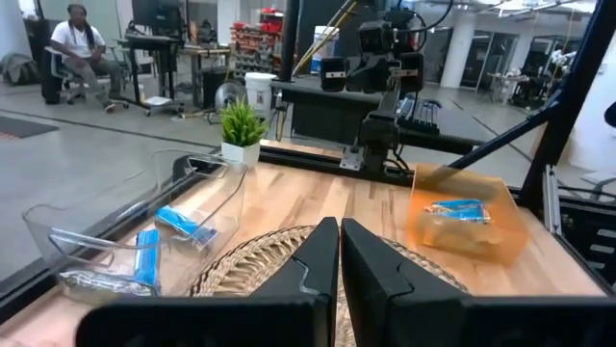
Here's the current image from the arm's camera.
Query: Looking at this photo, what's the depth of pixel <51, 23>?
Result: 151.3 inches from the camera.
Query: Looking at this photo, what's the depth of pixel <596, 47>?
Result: 21.9 inches from the camera.
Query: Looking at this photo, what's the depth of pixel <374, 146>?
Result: 30.4 inches from the camera.
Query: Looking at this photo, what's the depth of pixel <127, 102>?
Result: 150.6 inches from the camera.
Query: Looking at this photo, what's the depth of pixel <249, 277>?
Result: 16.8 inches from the camera.
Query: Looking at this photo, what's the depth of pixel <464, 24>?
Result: 157.2 inches from the camera.
